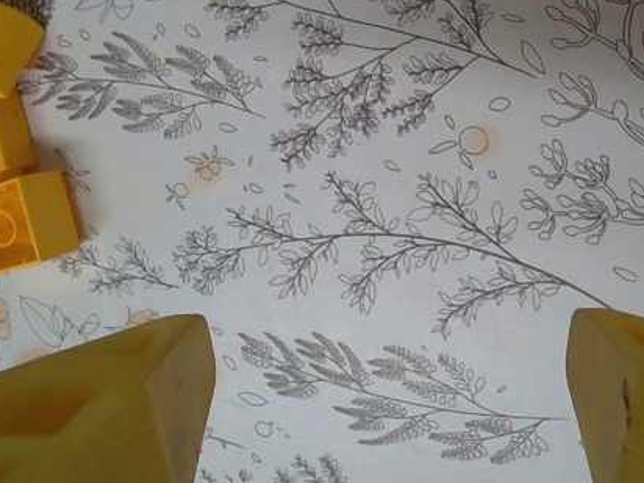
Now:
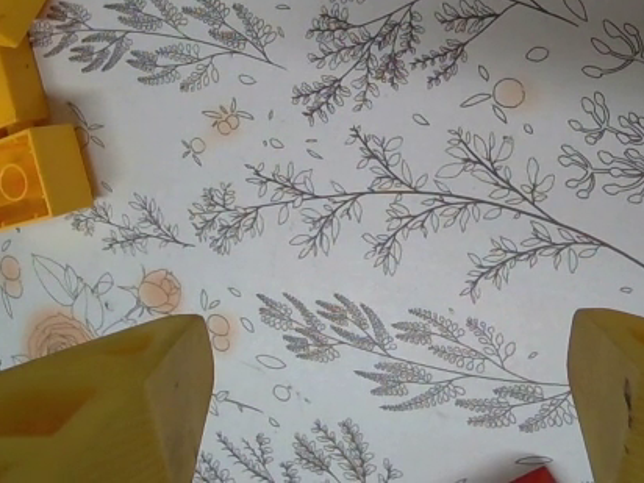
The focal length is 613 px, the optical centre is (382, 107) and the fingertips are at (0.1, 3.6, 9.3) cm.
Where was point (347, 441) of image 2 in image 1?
[327, 476]
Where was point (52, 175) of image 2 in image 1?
[40, 221]
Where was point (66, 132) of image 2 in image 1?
[54, 178]
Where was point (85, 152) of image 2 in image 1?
[72, 197]
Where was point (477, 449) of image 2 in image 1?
[452, 479]
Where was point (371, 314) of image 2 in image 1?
[348, 352]
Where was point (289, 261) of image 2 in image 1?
[270, 301]
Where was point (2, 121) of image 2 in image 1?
out of view
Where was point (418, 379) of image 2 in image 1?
[393, 413]
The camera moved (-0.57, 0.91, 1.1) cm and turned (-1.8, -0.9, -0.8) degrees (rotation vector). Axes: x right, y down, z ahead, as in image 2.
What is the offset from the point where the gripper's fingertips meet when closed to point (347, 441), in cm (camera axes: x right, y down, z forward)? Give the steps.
Same point in image 1: (327, 476)
Lens distortion: small
Corrected for the turn = (327, 476) rotated by (1.8, 0.9, 0.8) degrees = (333, 449)
Shift in x = 333 − 347 = -14 px
Pixels from centre = 333 − 382 = -49 px
Depth = (focal length × move right − pixels from centre × move ahead) ÷ shift = (613 × (-0.57) − (-49) × 1.1) ÷ (-14) = (-349.41 − (-53.9)) ÷ (-14) = -295.51 ÷ (-14) = 21.1 cm
Right of the camera = (x − centre x) × depth ÷ focal length = (347 − 382) × 21.1 ÷ 613 = -1.2 cm
Down from the camera = (y − centre y) × depth ÷ focal length = (441 − 107) × 21.1 ÷ 613 = 11.5 cm
From the fingertips = (right, down, depth) − fingertips = (-1.2, 11.5, 21.1) − (0.1, 3.6, 9.3) = (-1.3, 7.9, 11.8) cm
Between the fingers? no
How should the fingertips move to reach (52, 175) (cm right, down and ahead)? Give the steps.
Same point in image 1: (40, 221)
Lens distortion: small
Corrected for the turn = (40, 221) rotated by (1.8, 0.9, 0.8) degrees = (53, 196)
Shift in y = 196 − 175 = 21 px
Pixels from centre = 196 − 107 = 89 px
Depth = (focal length × move down − pixels from centre × move ahead) ÷ shift = (613 × 0.91 − 89 × 1.1) ÷ 21 = (557.83 − 97.9) ÷ 21 = 459.93 ÷ 21 = 21.9 cm
Right of the camera = (x − centre x) × depth ÷ focal length = (52 − 382) × 21.9 ÷ 613 = -11.8 cm
Down from the camera = (y − centre y) × depth ÷ focal length = (175 − 107) × 21.9 ÷ 613 = 2.4 cm
From the fingertips = (right, down, depth) − fingertips = (-11.8, 2.4, 21.9) − (0.1, 3.6, 9.3) = (-11.9, -1.2, 12.6) cm
Between the fingers? no
